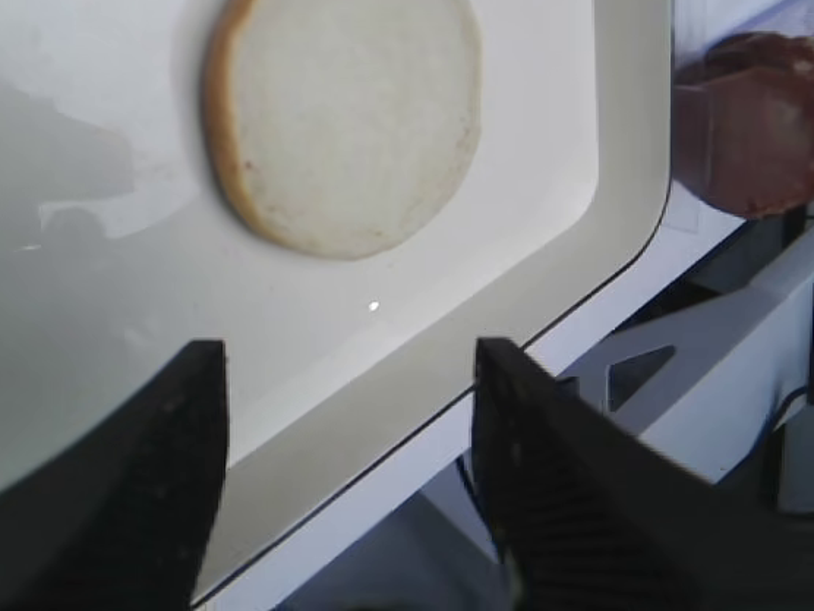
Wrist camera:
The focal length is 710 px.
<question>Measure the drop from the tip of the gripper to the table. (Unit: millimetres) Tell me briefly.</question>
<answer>The drop is 73 millimetres.</answer>
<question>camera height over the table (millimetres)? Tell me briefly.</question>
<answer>The camera is at 154 millimetres.</answer>
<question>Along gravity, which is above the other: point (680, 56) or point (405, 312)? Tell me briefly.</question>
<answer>It's point (680, 56).</answer>
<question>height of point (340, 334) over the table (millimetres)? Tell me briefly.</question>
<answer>It's 0 millimetres up.</answer>
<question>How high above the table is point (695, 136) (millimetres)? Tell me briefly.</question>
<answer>Its height is 28 millimetres.</answer>
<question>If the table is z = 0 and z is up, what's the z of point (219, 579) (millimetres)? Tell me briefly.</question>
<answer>Its height is 23 millimetres.</answer>
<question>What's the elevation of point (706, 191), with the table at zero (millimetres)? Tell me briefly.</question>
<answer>Its height is 31 millimetres.</answer>
